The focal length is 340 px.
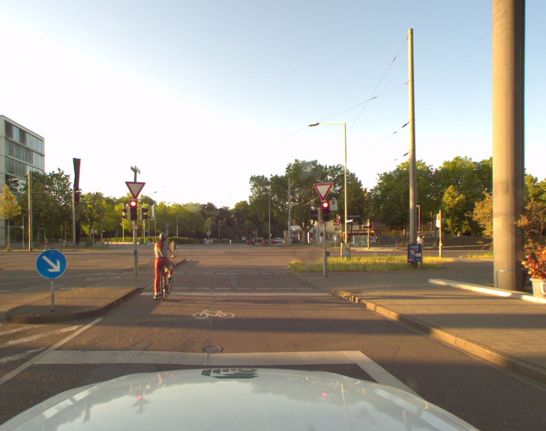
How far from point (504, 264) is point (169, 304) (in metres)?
9.05

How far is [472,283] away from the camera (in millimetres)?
12055

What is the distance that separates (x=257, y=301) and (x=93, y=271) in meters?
11.1

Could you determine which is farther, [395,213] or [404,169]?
[404,169]

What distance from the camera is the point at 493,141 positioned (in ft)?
35.0

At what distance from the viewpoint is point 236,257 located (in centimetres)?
2658

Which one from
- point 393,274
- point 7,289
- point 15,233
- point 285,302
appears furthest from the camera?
point 15,233

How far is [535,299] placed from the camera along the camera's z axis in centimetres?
845

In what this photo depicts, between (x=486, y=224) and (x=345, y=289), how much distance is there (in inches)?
184

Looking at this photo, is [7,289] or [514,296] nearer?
[514,296]

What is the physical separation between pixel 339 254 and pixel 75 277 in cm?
2192

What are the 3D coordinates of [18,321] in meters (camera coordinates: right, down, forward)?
(-4.84, 1.99, 5.77)

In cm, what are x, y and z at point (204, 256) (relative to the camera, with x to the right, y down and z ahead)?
(-578, 337, 2768)

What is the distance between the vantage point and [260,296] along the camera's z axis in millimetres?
9357

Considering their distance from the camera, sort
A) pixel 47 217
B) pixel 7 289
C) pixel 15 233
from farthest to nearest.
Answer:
pixel 15 233 > pixel 47 217 > pixel 7 289

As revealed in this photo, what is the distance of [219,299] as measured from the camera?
879 cm

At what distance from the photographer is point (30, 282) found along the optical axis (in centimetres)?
1234

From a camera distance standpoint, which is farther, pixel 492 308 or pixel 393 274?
pixel 393 274

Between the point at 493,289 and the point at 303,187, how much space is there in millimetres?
62182

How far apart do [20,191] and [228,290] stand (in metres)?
71.5

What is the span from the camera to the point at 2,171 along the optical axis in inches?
2455

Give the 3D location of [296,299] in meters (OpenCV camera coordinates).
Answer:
(0.56, 2.20, 9.06)

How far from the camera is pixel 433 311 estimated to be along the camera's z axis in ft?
23.6
